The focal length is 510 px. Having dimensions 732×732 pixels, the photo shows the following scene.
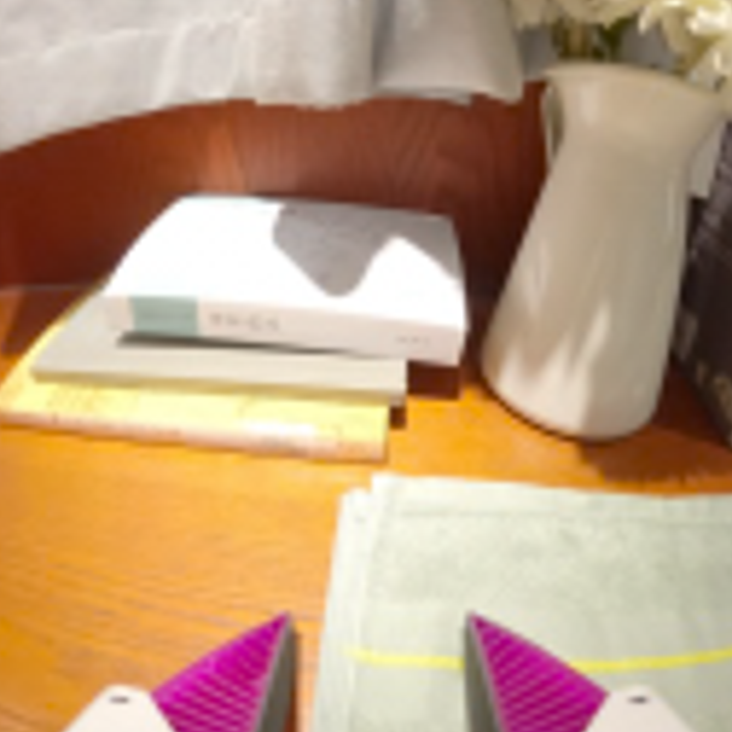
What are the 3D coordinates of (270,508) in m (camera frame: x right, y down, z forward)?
(-0.049, 0.071, 0.247)

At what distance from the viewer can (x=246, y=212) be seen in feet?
1.217

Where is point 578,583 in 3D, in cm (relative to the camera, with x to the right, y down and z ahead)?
(9.9, 9.9, 20.6)

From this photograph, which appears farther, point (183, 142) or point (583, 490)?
point (183, 142)

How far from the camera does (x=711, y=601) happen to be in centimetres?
18.9

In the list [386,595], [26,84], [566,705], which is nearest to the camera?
[566,705]

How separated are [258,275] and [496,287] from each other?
212 mm

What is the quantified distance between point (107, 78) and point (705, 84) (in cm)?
34.5

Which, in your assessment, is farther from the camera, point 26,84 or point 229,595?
point 26,84

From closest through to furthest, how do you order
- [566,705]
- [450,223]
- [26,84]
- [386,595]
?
[566,705]
[386,595]
[26,84]
[450,223]

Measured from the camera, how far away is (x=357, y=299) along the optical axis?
0.295 meters

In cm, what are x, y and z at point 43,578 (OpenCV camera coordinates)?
(-16.3, 10.1, 20.0)

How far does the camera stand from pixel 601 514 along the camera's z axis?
23.8 centimetres

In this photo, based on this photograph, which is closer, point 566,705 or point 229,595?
point 566,705

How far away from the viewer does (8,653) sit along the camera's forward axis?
162 mm

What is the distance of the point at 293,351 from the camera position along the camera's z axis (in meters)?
0.303

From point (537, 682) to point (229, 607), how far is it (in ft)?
0.479

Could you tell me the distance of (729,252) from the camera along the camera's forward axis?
302 millimetres

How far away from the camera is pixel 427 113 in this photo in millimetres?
356

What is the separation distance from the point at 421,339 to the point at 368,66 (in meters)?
0.156

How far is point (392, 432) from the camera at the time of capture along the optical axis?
296 millimetres

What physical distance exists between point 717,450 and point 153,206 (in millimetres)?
493

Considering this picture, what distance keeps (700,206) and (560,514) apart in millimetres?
291
